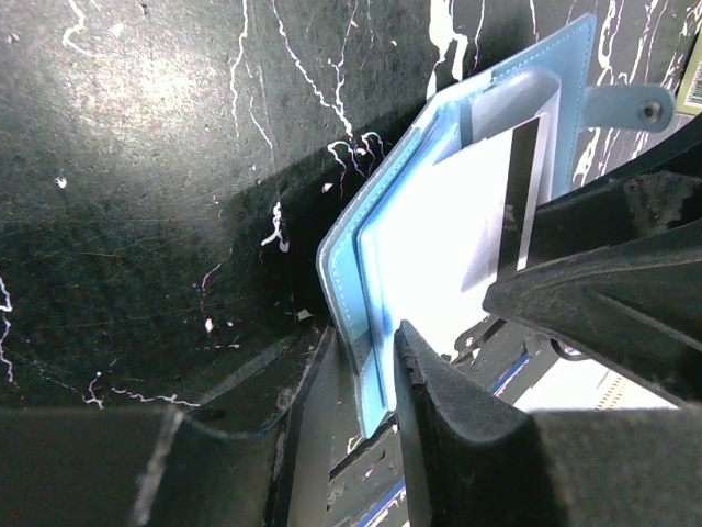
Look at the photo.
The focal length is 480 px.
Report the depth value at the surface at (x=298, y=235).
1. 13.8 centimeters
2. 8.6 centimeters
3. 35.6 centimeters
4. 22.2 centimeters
1
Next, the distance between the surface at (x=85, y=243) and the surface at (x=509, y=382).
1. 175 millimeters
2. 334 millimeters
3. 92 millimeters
2
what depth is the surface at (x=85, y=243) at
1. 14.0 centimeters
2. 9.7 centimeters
2
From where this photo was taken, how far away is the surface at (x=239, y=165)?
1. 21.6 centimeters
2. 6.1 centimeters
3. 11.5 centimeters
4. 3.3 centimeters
3
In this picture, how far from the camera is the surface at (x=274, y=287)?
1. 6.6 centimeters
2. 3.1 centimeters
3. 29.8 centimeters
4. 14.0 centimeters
4
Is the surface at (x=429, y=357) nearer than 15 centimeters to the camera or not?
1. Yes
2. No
1
